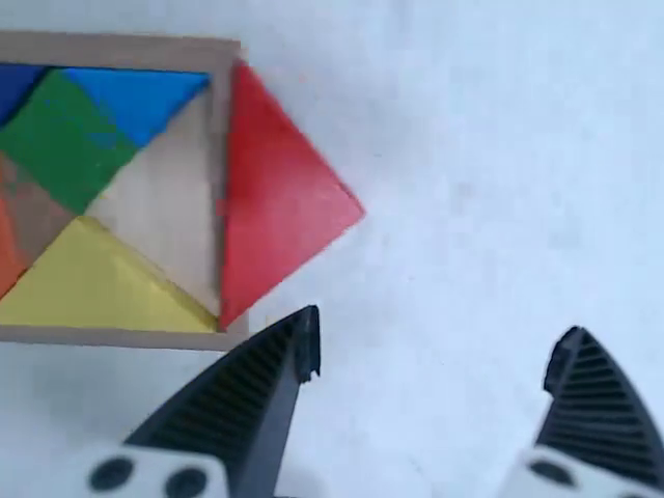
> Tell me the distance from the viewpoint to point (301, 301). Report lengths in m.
0.189 metres
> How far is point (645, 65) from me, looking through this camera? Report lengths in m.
0.144 metres
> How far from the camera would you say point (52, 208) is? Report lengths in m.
0.166 metres
